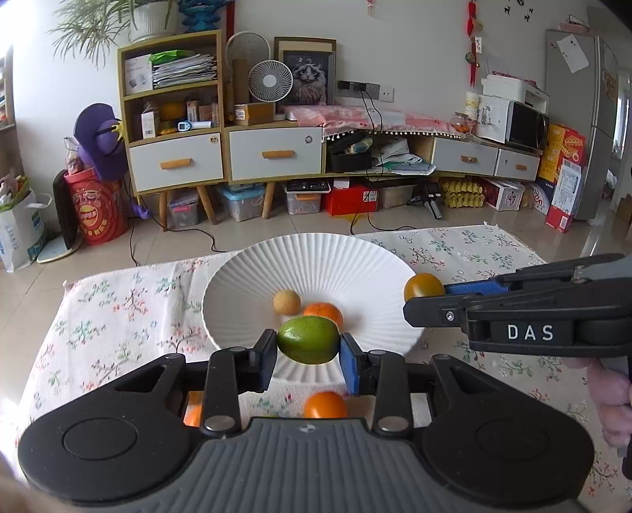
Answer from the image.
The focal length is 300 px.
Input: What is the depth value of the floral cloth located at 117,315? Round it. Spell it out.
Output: Twenty-nine centimetres.
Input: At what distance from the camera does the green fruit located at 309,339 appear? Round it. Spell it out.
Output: Fourteen centimetres.
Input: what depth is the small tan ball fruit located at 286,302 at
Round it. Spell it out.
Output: Twenty-eight centimetres.
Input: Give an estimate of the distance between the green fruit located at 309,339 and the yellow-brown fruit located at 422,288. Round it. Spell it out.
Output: Eight centimetres.
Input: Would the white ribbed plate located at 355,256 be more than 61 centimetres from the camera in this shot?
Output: No.
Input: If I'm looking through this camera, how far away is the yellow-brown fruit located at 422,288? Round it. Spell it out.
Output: Seventeen centimetres.
